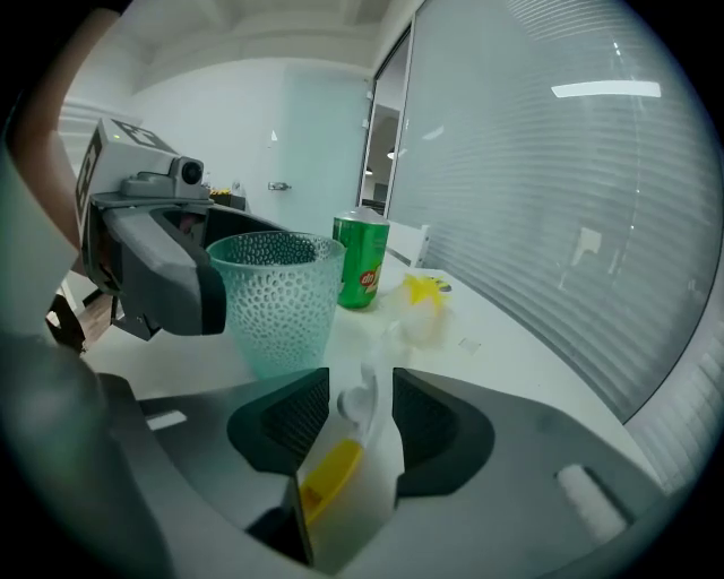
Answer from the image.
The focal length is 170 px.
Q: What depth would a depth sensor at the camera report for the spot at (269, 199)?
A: 153.8 cm
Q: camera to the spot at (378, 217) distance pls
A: 18.6 cm
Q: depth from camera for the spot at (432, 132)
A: 51.2 cm
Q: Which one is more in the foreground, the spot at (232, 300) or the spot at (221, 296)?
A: The spot at (221, 296)
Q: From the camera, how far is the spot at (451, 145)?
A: 43.6 cm
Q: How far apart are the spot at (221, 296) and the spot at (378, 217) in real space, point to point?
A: 17.5 cm
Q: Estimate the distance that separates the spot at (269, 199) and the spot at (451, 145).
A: 170.3 cm
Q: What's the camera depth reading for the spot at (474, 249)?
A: 40.8 cm
